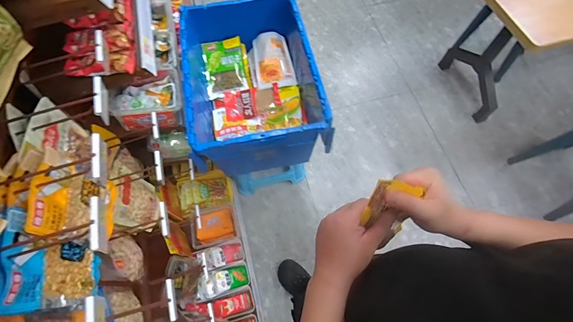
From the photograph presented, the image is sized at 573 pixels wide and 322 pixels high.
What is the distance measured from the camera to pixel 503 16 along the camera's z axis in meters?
1.128

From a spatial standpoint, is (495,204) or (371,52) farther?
(371,52)

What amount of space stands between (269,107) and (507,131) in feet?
4.558

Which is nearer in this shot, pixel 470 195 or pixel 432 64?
pixel 470 195

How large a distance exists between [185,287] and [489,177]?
60.51 inches

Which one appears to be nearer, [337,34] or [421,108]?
[421,108]

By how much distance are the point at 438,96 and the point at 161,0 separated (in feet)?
4.826

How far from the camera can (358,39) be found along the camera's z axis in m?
1.845

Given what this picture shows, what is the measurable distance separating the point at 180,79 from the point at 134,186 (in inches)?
13.54

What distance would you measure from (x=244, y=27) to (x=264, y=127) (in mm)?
404

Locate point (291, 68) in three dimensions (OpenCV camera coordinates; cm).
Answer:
(1.9, -35.4, 112.4)

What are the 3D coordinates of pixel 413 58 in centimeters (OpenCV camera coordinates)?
(76.8, -62.1, 179.3)

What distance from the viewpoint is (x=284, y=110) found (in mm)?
1064

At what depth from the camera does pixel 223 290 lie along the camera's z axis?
44.55 inches

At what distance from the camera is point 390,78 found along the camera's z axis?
5.688 ft

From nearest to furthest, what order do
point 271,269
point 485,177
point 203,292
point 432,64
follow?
point 203,292, point 271,269, point 485,177, point 432,64

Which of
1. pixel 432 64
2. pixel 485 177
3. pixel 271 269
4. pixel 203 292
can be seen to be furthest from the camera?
pixel 432 64

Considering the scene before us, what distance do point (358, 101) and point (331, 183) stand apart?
0.529 metres

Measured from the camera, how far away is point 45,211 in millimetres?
508

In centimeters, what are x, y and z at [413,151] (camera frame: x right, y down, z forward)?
(68.3, -4.9, 158.5)

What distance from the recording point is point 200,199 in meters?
1.308

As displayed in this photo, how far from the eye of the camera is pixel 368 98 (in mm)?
1715

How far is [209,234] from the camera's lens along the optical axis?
121.0 cm
